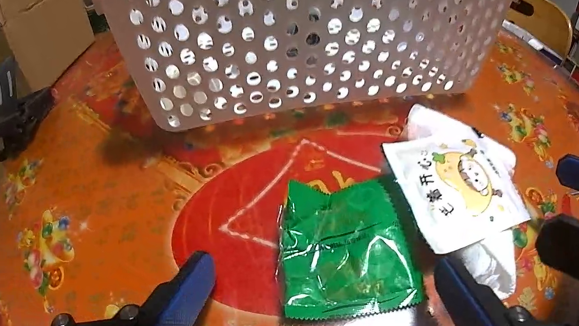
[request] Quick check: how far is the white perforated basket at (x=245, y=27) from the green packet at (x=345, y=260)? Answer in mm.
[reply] ~125 mm
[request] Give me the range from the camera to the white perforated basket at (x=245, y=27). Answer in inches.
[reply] ~4.9 in
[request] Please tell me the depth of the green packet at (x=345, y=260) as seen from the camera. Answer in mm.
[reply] ~119 mm
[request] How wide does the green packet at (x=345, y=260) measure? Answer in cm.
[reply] ~5.8 cm
